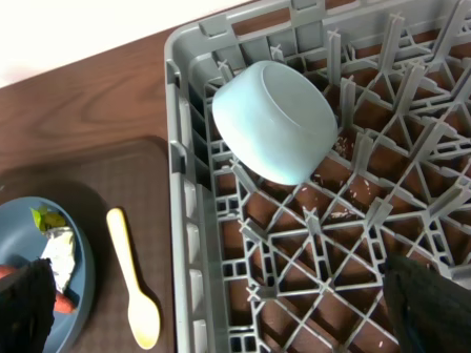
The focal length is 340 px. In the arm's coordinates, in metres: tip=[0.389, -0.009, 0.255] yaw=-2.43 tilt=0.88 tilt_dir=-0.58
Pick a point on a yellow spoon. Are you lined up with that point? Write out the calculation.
Yellow spoon: at (144, 312)
Spot straight below the gripper: (300, 301)
Gap right in the picture ≈ -0.159 m
Gap up in the picture ≈ -0.010 m
Picture right, in the arm's axes = (cos(yaw), sin(yaw)) = (cos(-2.43), sin(-2.43)) = (-0.757, -0.653)
Picture up, in the arm's axes = (-sin(yaw), cos(yaw)) = (0.653, -0.757)
Move = gap right × picture right + gap up × picture up = -0.159 × (-0.757, -0.653) + (-0.010) × (0.653, -0.757) = (0.114, 0.111) m
Target = tip + move = (0.389, -0.009) + (0.114, 0.111) = (0.503, 0.102) m
Distance to move = √(0.114² + 0.111²) = 0.159 m
Lined up (within 0.02 m)? 0.159 ≥ 0.02, so no
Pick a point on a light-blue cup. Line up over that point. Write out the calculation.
Light-blue cup: at (272, 111)
Spot straight below the gripper: (300, 301)
Gap right in the picture ≈ 0.001 m
Gap up in the picture ≈ 0.145 m
Picture right, in the arm's axes = (cos(yaw), sin(yaw)) = (cos(-2.43), sin(-2.43)) = (-0.757, -0.653)
Picture up, in the arm's axes = (-sin(yaw), cos(yaw)) = (0.653, -0.757)
Move = gap right × picture right + gap up × picture up = 0.001 × (-0.757, -0.653) + 0.145 × (0.653, -0.757) = (0.094, -0.110) m
Target = tip + move = (0.389, -0.009) + (0.094, -0.110) = (0.483, -0.119) m
Distance to move = √(0.094² + (-0.110)²) = 0.145 m
Lined up before the move (within 0.02 m)? 0.145 ≥ 0.02, so no
